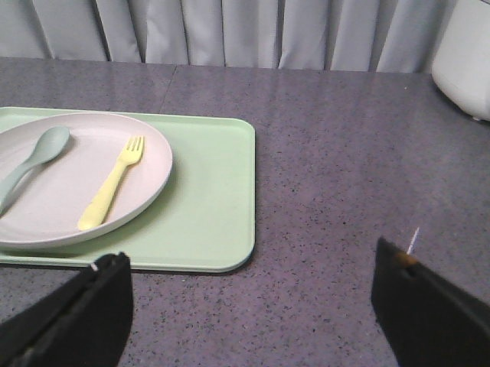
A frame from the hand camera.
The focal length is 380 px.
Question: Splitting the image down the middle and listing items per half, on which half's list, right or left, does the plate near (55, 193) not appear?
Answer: right

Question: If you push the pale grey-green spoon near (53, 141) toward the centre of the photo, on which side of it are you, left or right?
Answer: left

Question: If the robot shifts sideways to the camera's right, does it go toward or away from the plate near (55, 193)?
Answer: away from

